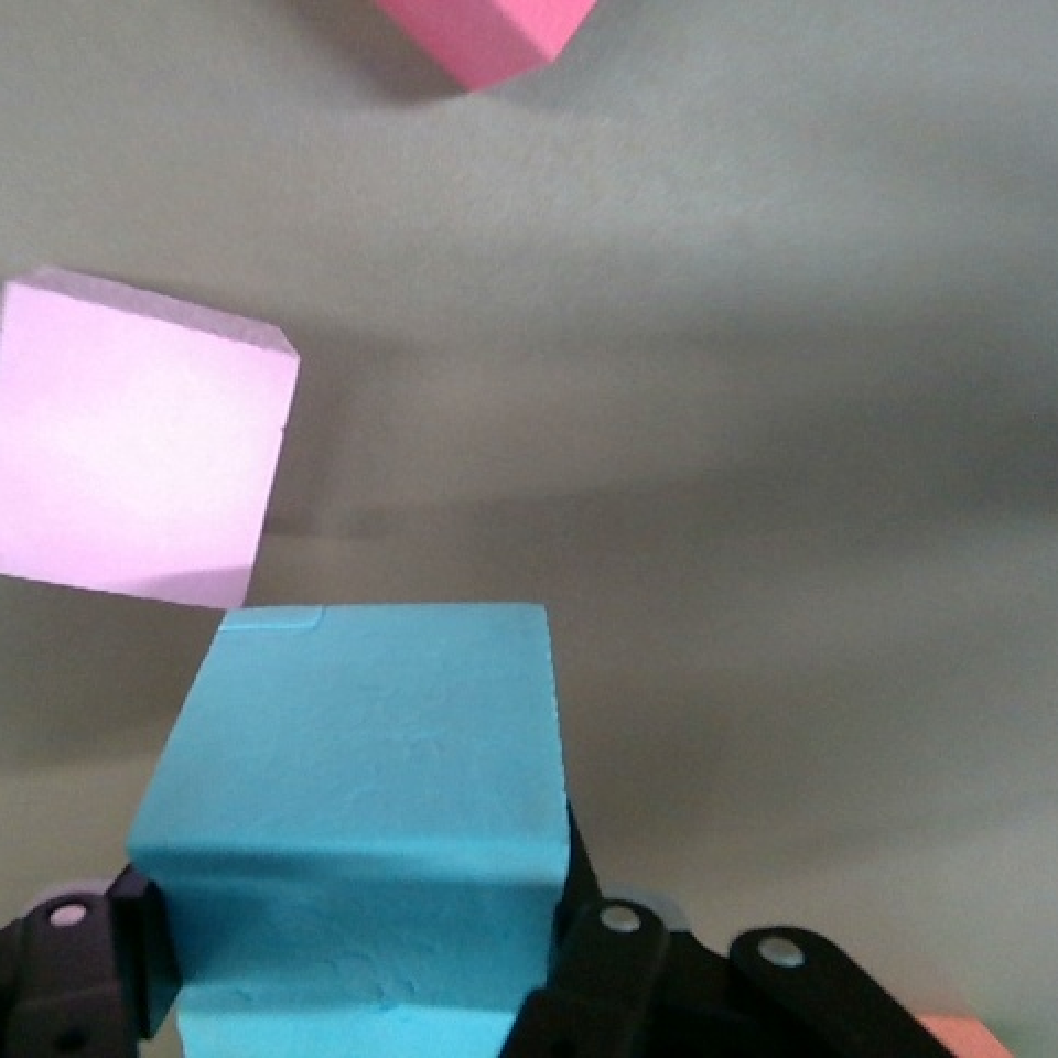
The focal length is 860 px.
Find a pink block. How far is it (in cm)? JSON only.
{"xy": [139, 406], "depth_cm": 17.9}
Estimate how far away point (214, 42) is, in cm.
21.2
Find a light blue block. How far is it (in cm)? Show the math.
Pixel: (349, 832)
Edge pixels: (133, 830), (567, 830)
Span in pixels = 567 - 133 = 434 px
Real span ≈ 6.1 cm
Depth = focal length · real span / span in pixels = 860 · 6.1 / 434 = 12.1 cm
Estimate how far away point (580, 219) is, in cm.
25.0
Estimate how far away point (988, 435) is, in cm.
31.5
